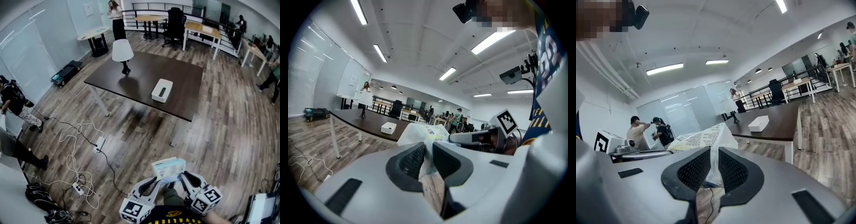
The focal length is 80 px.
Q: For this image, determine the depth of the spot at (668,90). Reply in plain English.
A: About 9.5 ft.
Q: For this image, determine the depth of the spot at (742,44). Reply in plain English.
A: About 10.3 ft.
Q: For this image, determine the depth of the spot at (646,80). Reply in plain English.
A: About 7.9 ft.
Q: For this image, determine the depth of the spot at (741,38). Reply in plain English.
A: About 8.9 ft.
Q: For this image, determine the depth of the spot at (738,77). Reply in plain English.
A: About 14.4 ft.
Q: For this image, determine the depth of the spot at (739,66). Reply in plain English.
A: About 13.1 ft.
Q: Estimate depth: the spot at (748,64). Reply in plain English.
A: Its depth is about 11.5 ft.
